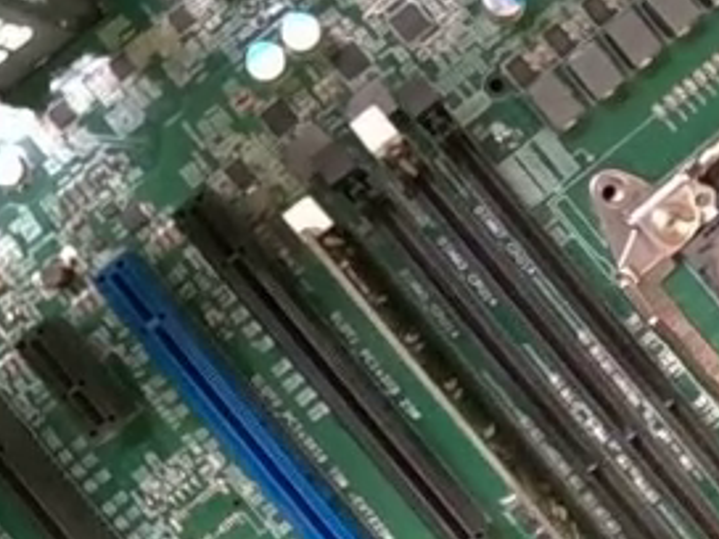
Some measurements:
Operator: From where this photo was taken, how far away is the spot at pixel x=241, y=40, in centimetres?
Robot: around 22.0 centimetres
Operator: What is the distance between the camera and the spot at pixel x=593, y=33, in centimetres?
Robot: around 21.0 centimetres
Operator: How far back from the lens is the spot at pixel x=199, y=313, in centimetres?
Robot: around 22.5 centimetres
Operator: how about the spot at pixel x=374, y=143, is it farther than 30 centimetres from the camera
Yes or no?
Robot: no
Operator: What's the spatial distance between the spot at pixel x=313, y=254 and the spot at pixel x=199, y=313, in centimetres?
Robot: around 2.7 centimetres
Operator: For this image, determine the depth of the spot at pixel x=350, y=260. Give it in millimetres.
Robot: around 215 millimetres
